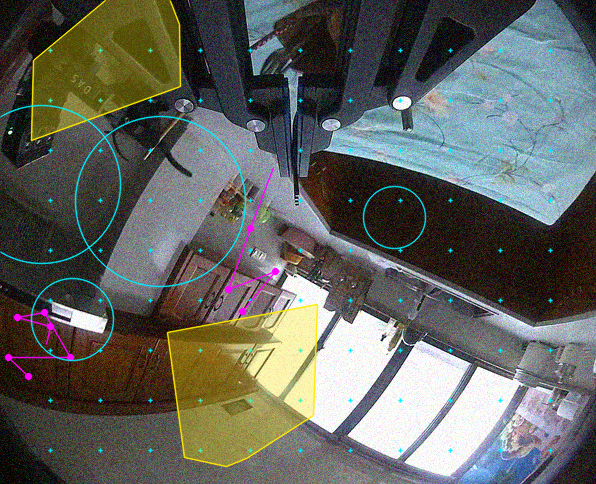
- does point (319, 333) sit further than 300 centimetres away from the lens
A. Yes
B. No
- B
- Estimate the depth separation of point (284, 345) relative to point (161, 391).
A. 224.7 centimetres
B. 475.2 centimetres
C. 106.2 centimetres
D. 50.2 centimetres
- C
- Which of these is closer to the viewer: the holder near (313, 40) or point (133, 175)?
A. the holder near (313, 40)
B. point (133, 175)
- A
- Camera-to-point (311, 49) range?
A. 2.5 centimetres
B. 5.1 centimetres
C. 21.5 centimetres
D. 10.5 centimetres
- C
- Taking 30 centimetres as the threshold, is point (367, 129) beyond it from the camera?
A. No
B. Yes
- B
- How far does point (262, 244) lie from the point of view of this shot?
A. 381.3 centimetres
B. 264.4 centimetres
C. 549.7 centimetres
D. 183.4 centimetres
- D
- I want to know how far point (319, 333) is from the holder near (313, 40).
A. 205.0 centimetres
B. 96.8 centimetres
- A
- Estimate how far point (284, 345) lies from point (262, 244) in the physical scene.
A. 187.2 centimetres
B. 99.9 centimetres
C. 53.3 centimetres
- B
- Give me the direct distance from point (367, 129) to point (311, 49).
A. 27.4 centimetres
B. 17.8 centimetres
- A
